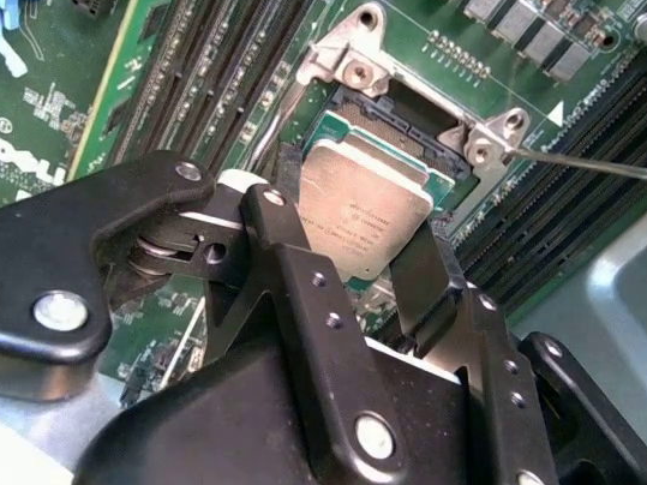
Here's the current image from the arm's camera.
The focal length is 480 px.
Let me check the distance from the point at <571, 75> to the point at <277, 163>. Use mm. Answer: 87 mm.
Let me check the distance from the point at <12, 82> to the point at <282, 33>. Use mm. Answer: 85 mm.
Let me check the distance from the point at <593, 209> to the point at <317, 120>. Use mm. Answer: 101 mm.
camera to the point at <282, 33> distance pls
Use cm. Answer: 13.3 cm.
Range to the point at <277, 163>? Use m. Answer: 0.130 m.
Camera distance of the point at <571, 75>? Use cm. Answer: 13.3 cm.
